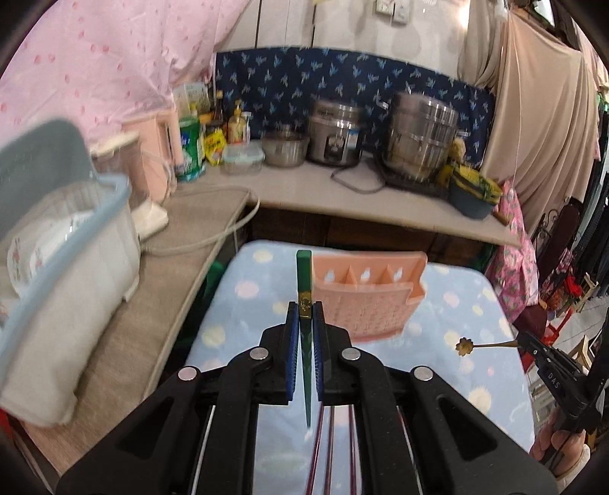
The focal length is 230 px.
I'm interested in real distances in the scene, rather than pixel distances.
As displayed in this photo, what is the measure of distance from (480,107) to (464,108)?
0.10 m

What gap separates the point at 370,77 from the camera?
84.3cm

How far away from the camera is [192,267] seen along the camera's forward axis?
0.39m

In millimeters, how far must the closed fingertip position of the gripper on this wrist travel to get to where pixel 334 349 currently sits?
50

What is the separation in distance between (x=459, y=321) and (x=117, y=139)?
2.663 ft

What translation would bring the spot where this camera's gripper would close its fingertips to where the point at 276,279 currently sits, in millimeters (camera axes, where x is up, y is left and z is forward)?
(-31, 59, 344)

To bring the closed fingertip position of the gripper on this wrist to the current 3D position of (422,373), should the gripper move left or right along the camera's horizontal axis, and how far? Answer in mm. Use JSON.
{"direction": "right", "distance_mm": 37}

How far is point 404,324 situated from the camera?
0.41 m

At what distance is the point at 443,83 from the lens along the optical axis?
786 mm

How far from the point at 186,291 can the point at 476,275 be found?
0.70 meters

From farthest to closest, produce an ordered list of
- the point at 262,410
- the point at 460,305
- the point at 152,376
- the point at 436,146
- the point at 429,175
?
the point at 429,175
the point at 436,146
the point at 460,305
the point at 262,410
the point at 152,376

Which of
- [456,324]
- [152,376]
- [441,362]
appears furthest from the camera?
[456,324]

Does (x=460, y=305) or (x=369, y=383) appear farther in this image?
(x=460, y=305)

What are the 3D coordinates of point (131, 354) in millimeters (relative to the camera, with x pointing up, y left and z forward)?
(-154, 250, 240)

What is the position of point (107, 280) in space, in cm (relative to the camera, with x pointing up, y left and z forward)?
(-4.6, 27.0, 23.2)

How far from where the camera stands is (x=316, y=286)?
28.5cm

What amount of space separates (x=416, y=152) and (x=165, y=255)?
815 mm

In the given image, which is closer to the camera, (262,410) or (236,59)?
(262,410)

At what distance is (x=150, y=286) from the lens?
341 mm

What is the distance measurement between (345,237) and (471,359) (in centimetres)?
58.5

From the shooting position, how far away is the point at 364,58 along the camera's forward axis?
784mm

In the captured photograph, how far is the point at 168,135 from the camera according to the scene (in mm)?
474

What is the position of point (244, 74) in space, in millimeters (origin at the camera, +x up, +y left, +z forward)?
(838, 293, 884)

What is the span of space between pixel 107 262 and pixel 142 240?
209mm

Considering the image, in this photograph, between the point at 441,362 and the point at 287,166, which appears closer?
the point at 441,362

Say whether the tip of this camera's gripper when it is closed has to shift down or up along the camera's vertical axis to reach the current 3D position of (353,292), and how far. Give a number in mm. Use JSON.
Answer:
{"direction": "down", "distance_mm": 23}

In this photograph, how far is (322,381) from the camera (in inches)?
2.62
